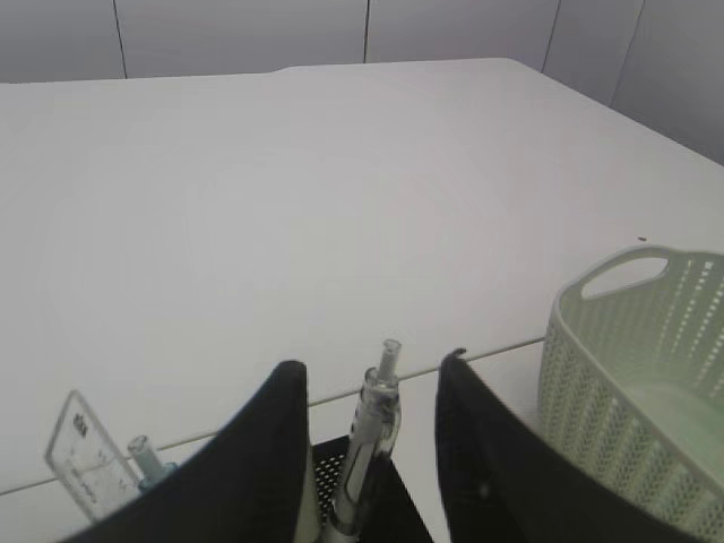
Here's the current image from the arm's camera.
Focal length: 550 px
Q: For this frame, decide whether the end effector is aligned with the pen at [372, 451] to within 2 cm.
A: no
Q: How far is the pen at [372, 451] in front of your fingers, counting only the gripper's forward direction in centimetres?
A: roughly 3.0 cm
